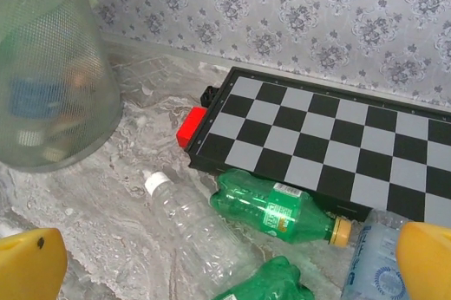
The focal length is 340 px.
- If a tool sweeps the red block located at 186,131 rightward in the camera image, does the red block located at 186,131 get closer to the barcode-labelled green bottle located at 271,296?
[A] yes
[B] no
- A
- To get the barcode-labelled green bottle located at 271,296 sliding away from the red block located at 186,131, which side of it do I hit, left or right, camera view?
[A] left
[B] right
- A
- A rangefinder aimed at the red block located at 186,131 accidentally measured the barcode-labelled green bottle located at 271,296 instead. Is the resulting reading for the red block located at 186,131 too low or too high?
[A] too high
[B] too low
- B
